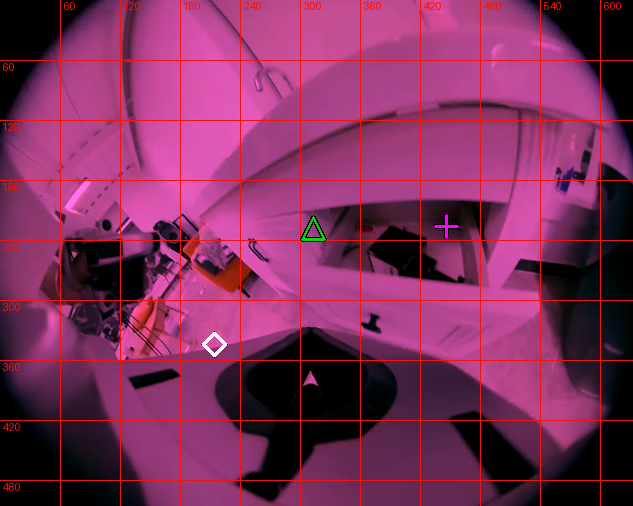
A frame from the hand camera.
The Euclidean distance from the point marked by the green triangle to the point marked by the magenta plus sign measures 266 millimetres.
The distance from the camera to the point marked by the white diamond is 1114 millimetres.
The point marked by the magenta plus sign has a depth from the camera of 233 millimetres.
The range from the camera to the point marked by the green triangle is 289 millimetres.
